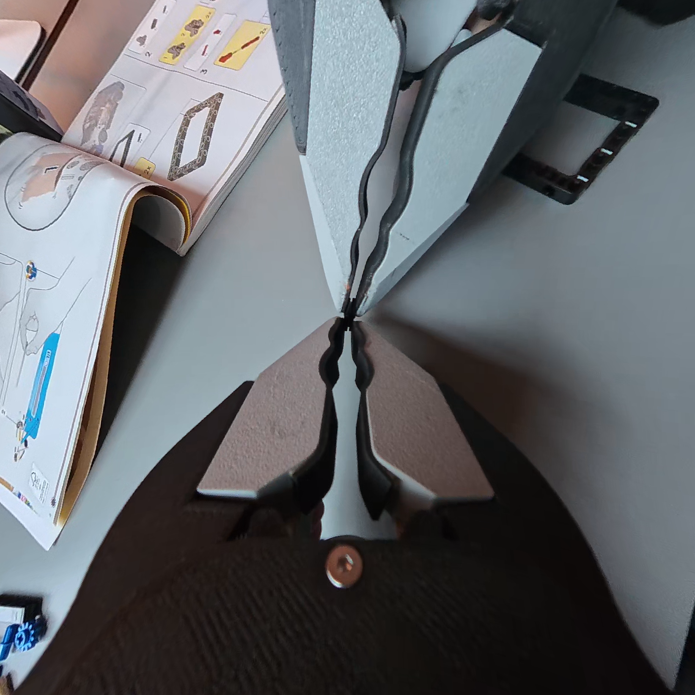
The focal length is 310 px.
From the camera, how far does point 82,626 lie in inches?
1.80

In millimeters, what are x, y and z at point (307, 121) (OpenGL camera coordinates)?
(-12, 70, -97)

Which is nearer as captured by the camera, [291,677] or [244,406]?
[291,677]

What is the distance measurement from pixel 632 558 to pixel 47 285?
0.327 meters

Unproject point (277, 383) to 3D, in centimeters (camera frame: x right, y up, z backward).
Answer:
(-2.2, -1.1, -9.5)

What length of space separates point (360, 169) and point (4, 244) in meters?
0.259

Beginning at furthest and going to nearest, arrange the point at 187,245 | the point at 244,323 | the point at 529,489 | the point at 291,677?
the point at 187,245 → the point at 244,323 → the point at 529,489 → the point at 291,677

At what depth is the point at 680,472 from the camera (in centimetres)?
11.3

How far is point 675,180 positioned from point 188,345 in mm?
259

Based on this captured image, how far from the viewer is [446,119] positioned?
9.5 cm

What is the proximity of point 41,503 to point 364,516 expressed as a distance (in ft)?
0.660

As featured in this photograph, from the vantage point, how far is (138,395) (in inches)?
7.54

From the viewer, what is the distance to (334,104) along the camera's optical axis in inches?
3.70

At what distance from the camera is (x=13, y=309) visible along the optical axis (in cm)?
20.7

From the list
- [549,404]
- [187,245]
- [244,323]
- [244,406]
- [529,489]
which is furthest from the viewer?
[187,245]

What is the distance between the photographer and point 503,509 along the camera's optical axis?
0.061 meters

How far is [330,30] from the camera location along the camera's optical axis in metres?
0.085

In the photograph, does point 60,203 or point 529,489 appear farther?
point 60,203

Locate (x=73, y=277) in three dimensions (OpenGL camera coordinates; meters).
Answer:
(-0.164, 0.042, -0.184)

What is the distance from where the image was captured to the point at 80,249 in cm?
18.1

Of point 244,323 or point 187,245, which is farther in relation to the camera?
point 187,245

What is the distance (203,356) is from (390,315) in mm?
114

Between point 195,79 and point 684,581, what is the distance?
39.2cm
